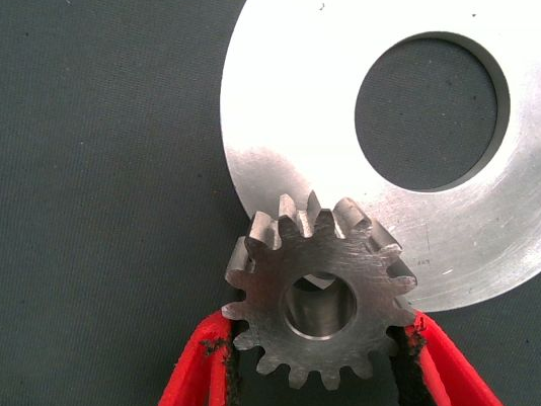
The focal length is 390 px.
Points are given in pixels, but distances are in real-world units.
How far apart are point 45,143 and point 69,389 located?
0.315 feet

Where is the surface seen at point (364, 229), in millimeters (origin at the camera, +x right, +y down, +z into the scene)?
(18, 5, 75)

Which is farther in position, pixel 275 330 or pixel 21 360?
pixel 21 360

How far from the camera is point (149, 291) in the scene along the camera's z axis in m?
0.145

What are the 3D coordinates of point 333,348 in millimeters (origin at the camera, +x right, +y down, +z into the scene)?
(13, 31, 81)

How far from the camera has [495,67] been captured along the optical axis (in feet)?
0.410

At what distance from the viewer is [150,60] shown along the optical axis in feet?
0.437

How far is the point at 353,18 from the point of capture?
123mm

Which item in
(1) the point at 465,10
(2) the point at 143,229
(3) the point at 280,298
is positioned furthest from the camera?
(2) the point at 143,229

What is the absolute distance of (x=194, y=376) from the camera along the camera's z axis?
0.236 feet

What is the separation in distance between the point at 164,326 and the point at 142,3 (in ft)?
0.372

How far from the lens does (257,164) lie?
0.424ft

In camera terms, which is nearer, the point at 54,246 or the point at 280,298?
the point at 280,298

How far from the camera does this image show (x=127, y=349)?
0.488 ft

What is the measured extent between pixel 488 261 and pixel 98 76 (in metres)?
0.148

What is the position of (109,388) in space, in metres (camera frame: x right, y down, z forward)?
(-0.064, 0.074, 0.151)

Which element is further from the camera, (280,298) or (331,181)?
(331,181)

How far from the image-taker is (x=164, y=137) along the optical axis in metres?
0.136

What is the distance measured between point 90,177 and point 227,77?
0.197 ft

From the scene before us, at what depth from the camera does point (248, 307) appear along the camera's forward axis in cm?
8.0

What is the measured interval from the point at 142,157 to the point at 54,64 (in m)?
0.042

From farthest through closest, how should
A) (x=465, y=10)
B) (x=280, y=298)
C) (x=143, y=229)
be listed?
(x=143, y=229), (x=465, y=10), (x=280, y=298)

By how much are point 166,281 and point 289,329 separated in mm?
77
